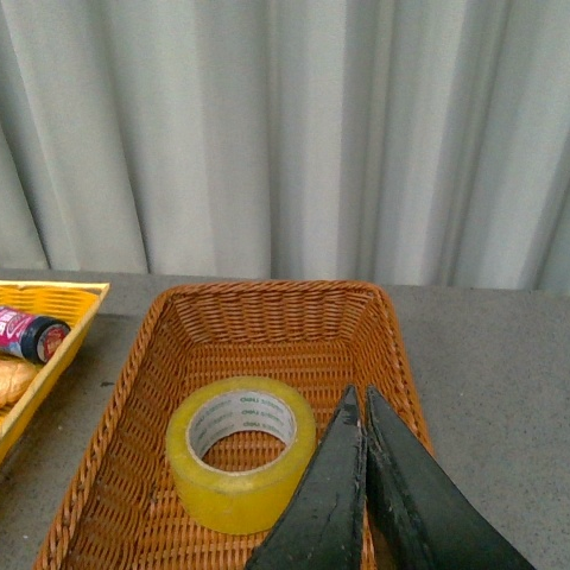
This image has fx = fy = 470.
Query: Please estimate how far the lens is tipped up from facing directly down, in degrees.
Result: 59°
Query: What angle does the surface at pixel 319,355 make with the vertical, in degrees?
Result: 88°
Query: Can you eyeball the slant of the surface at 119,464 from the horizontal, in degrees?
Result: 67°
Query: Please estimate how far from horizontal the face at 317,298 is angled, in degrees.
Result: 81°
